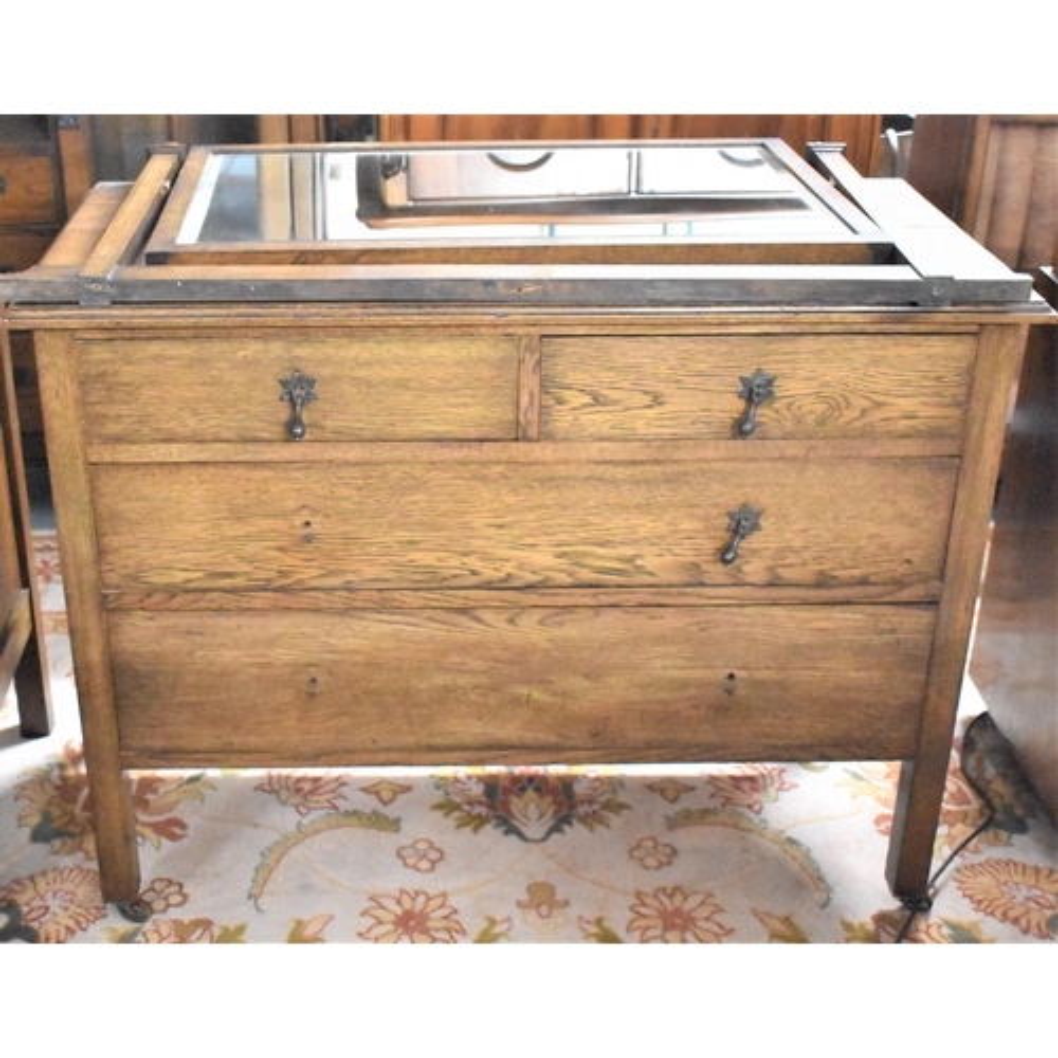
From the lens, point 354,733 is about 8.0 ft away.
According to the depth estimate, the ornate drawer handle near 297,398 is 7.3 ft from the camera.
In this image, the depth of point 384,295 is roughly 7.2 ft.
